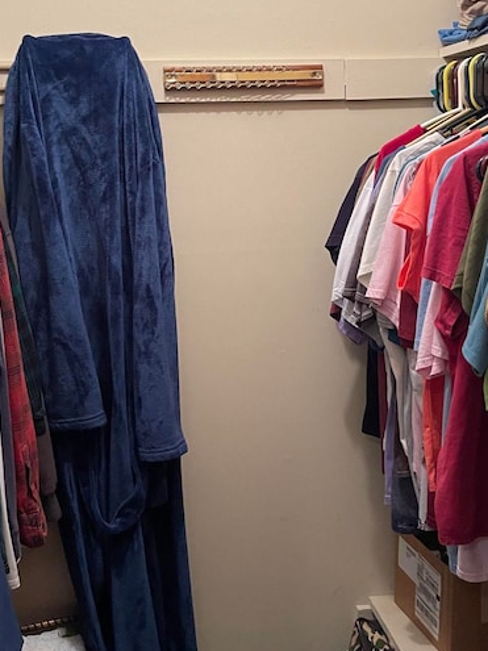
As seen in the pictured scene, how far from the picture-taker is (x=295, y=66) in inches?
69.8

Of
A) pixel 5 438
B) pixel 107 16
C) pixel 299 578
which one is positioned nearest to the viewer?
pixel 5 438

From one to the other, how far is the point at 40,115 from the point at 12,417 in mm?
651

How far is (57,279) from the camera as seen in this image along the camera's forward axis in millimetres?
1586

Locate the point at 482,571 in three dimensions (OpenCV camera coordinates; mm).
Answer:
(451, 463, 1468)

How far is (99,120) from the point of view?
1.64m

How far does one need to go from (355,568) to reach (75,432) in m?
0.86

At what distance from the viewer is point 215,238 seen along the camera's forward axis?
1.83 metres

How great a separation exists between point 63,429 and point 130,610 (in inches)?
18.7

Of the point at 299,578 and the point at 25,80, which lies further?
the point at 299,578

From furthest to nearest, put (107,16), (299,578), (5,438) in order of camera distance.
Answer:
1. (299,578)
2. (107,16)
3. (5,438)

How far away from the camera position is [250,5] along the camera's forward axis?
174cm

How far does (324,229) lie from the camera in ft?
6.17

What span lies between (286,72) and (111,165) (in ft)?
1.58

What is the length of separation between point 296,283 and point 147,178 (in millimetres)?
477

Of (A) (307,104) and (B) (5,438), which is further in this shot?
(A) (307,104)

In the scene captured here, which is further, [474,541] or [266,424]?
[266,424]

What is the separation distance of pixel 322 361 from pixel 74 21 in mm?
1016

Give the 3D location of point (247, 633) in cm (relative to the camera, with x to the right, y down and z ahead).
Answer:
(1, 79, 201)

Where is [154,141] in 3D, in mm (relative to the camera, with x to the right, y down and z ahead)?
(-200, -413, 1661)

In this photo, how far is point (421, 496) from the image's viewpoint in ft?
5.06

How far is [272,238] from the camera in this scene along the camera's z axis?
1.86 m

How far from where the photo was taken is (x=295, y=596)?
2026 mm
